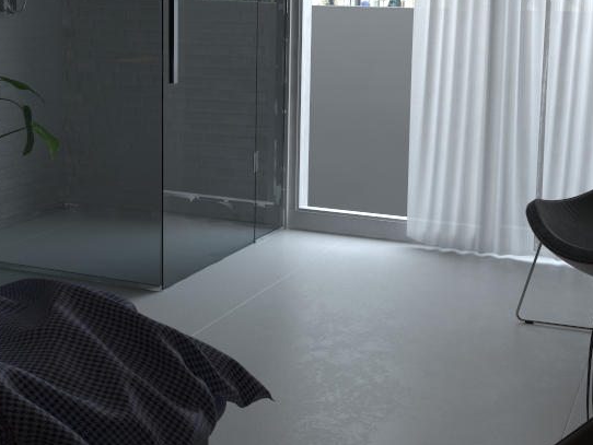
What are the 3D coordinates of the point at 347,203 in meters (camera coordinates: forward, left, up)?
(4.87, -0.26, 0.10)

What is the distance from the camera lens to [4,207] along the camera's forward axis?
13.6 feet

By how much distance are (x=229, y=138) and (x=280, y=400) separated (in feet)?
5.48

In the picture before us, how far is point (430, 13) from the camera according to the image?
4312 mm

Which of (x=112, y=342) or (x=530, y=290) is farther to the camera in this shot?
(x=530, y=290)

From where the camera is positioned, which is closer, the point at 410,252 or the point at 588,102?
the point at 588,102

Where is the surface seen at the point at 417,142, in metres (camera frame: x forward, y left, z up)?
(4.54, -0.57, 0.38)

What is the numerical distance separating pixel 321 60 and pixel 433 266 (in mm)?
1199

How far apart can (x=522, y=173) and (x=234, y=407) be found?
2058mm

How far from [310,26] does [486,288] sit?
161 cm

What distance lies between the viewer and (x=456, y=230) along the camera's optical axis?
14.9ft

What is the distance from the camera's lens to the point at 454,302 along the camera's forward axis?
12.5 ft

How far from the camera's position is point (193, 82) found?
3.92 m

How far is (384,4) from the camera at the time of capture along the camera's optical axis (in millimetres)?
4574

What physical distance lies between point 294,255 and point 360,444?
6.21 ft

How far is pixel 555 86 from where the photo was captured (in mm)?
4239

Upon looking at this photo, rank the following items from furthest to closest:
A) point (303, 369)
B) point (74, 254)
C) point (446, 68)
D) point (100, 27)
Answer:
point (446, 68) > point (74, 254) > point (100, 27) > point (303, 369)

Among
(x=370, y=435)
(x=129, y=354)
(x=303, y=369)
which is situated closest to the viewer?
(x=129, y=354)

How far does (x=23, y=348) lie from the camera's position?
162 cm

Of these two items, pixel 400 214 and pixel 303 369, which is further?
pixel 400 214

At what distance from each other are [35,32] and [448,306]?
1979 mm

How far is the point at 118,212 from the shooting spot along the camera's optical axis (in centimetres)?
390

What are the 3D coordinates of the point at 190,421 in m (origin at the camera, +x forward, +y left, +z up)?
(1.64, 0.17, -0.33)
